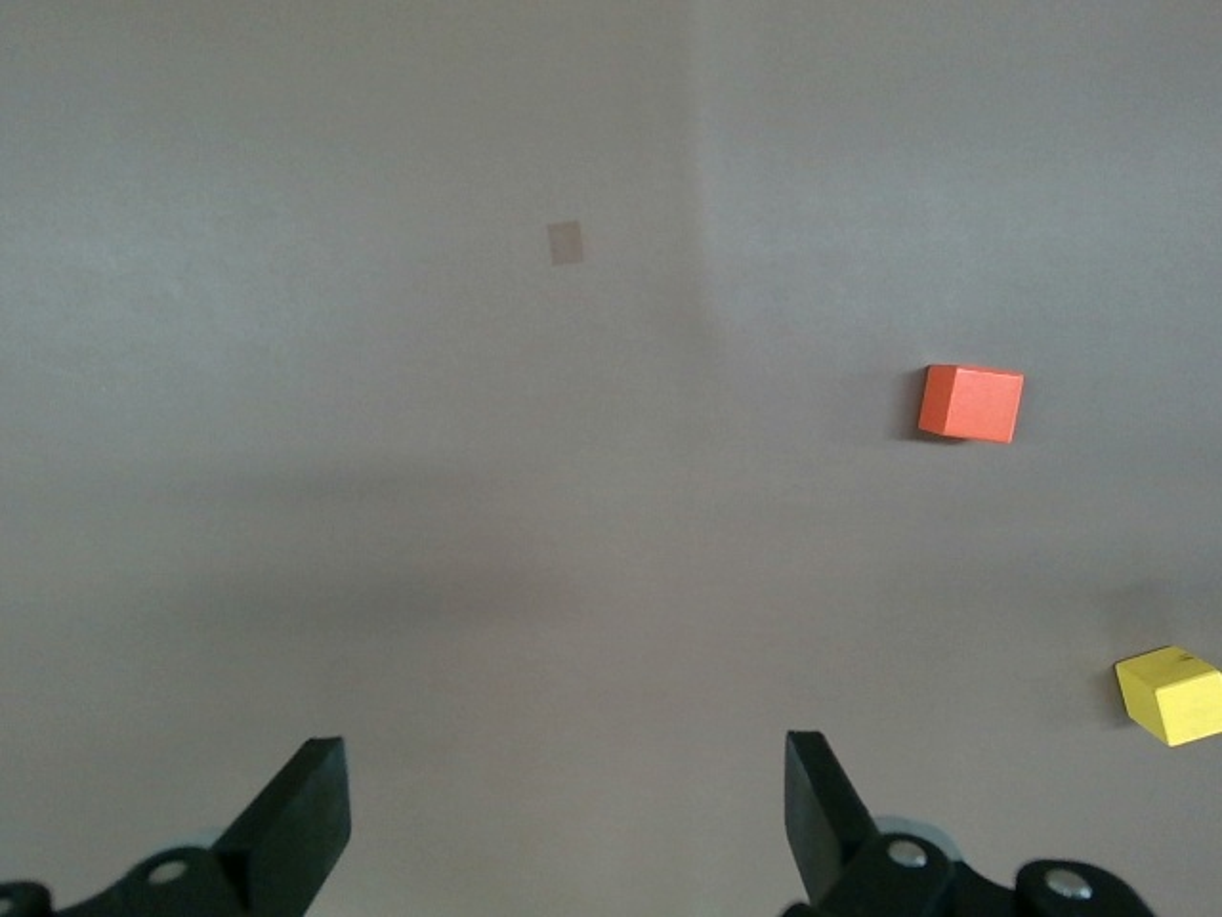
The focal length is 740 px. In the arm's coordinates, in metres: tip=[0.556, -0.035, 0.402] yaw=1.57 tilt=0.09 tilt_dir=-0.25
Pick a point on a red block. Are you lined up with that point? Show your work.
Red block: at (969, 402)
Going straight down, the gripper lands at: (615, 457)
Offset right in the image ≈ 0.246 m
Offset up in the image ≈ 0.041 m
Image right, in the arm's axes = (cos(yaw), sin(yaw)) = (cos(1.57), sin(1.57)) = (0.001, 1.000)
Image up, in the arm's axes = (-sin(yaw), cos(yaw)) = (-1.000, 0.001)
Move = offset right × image right + offset up × image up = 0.246 × (0.001, 1.000) + 0.041 × (-1.000, 0.001) = (-0.041, 0.246) m
Goal = tip + move = (0.556, -0.035) + (-0.041, 0.246) = (0.515, 0.211) m
Length of the move = √((-0.041)² + 0.246²) = 0.249 m
Lined up (within 0.02 m)? 0.249 ≥ 0.02, so no
